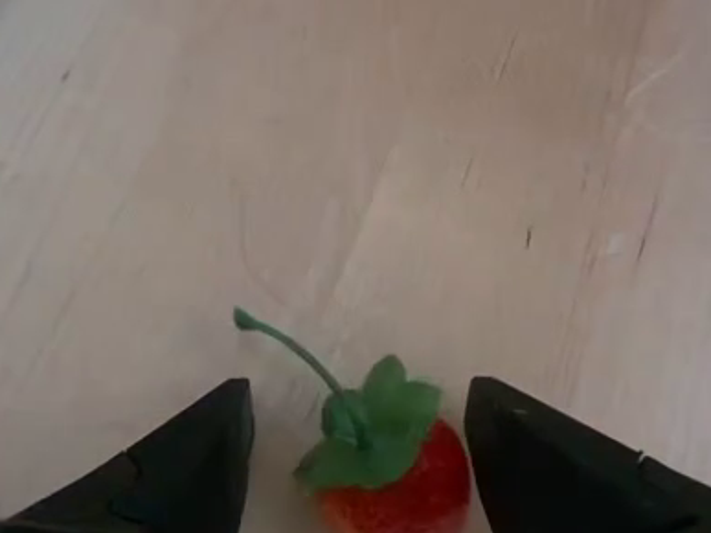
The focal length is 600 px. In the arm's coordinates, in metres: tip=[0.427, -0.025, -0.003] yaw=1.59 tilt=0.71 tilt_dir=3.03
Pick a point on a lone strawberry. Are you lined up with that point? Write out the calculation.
Lone strawberry: pixel (392, 487)
Spot straight below the gripper: (345, 407)
Error right in the image ≈ 0.006 m
Error up in the image ≈ -0.015 m
Image right, in the arm's axes = (cos(yaw), sin(yaw)) = (cos(1.59), sin(1.59)) = (-0.019, 1.000)
Image up, in the arm's axes = (-sin(yaw), cos(yaw)) = (-1.000, -0.019)
Move = error right × image right + error up × image up = 0.006 × (-0.019, 1.000) + (-0.015) × (-1.000, -0.019) = (0.015, 0.006) m
Goal = tip + move = (0.427, -0.025) + (0.015, 0.006) = (0.442, -0.019) m
Distance to move = √(0.015² + 0.006²) = 0.016 m
Lined up (within 0.02 m)? 0.016 < 0.02, so yes
